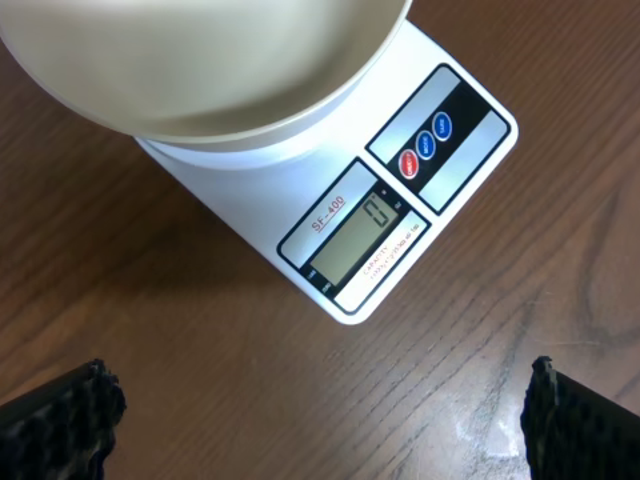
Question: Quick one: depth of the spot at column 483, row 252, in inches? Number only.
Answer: 9.8

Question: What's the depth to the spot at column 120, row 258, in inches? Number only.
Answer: 9.9

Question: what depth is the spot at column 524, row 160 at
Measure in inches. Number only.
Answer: 10.1

